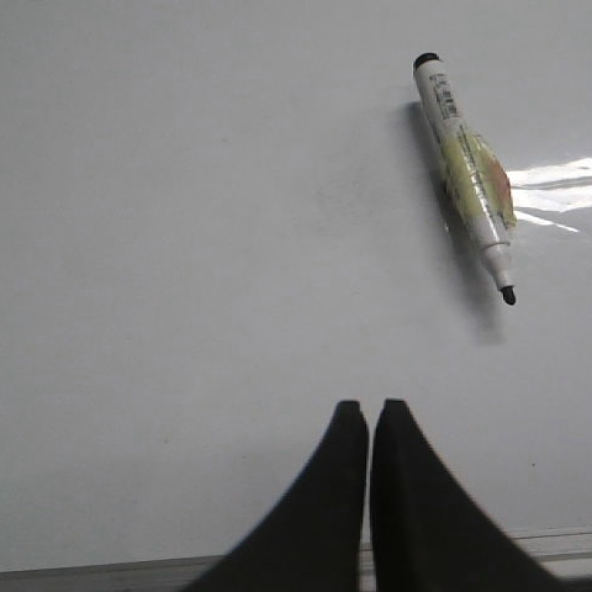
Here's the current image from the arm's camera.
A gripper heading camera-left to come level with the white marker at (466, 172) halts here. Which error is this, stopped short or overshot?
overshot

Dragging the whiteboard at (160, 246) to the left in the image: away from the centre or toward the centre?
away from the centre

